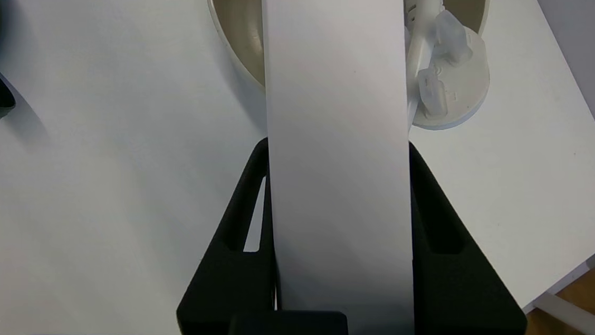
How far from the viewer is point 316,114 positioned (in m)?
0.079

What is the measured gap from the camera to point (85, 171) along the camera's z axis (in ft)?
0.582

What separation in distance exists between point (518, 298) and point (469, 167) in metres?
0.105

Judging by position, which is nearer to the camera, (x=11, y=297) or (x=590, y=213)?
(x=11, y=297)

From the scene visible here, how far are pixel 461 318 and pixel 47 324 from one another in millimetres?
202

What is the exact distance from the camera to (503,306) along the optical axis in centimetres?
7.1

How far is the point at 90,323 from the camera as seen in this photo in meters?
0.182

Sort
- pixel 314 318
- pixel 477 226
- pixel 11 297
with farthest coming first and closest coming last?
pixel 477 226 > pixel 11 297 > pixel 314 318

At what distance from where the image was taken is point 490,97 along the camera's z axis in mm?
230

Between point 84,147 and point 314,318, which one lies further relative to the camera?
point 84,147

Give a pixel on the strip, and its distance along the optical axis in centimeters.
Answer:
[337, 142], 8.0 centimeters

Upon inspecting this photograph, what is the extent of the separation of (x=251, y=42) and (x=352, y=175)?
4.92 inches

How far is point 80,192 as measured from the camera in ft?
0.583

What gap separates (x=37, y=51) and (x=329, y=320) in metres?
0.190

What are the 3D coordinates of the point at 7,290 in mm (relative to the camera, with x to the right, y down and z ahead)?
(-146, 62, 173)

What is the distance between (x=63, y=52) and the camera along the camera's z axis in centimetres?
17.1

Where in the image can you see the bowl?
(234, 31)

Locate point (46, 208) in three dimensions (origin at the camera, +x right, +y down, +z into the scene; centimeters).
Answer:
(-12.8, 2.1, 17.5)

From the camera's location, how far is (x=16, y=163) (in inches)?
6.71
